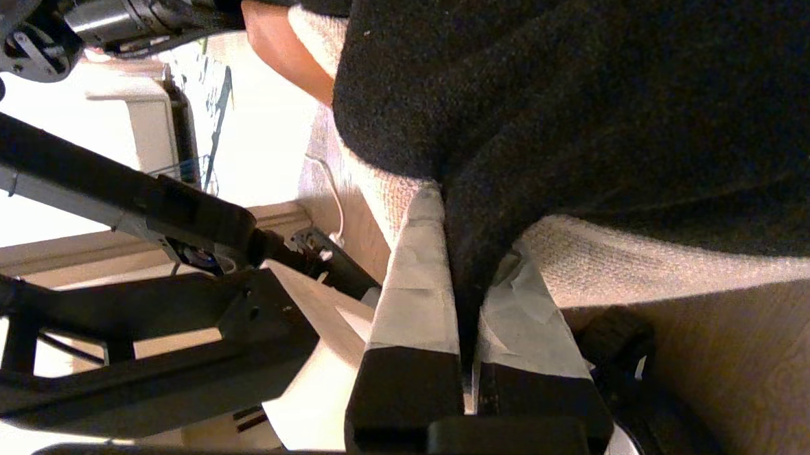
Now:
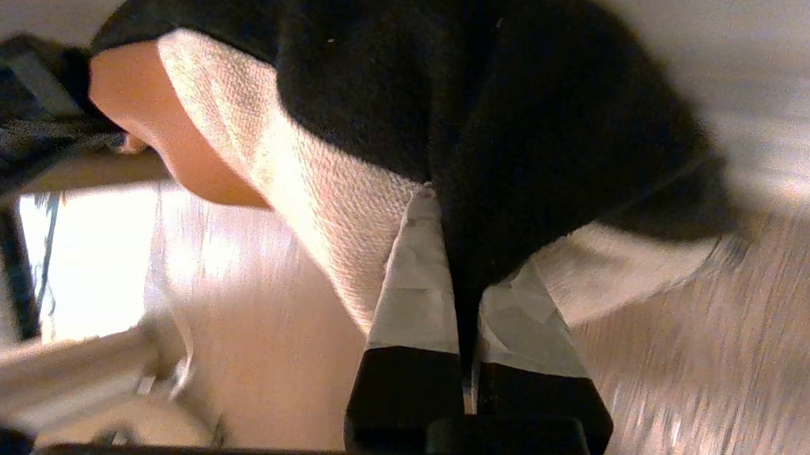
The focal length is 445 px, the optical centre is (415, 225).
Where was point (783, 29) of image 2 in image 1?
out of view
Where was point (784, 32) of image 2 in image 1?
out of view
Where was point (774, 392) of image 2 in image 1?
out of view
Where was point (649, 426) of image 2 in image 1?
out of view
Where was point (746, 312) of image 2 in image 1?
out of view
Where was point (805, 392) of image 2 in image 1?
out of view
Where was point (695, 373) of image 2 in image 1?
out of view
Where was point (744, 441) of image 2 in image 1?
out of view
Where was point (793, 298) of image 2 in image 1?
out of view
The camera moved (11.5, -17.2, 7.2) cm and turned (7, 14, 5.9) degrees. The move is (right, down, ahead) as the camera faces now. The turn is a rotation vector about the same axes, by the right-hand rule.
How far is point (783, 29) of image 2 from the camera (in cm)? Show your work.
Same point in image 1: out of view, so can't triangulate
Depth ≈ 30.9 cm
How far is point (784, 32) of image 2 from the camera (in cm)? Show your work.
Same point in image 1: out of view, so can't triangulate
Depth ≈ 30.9 cm
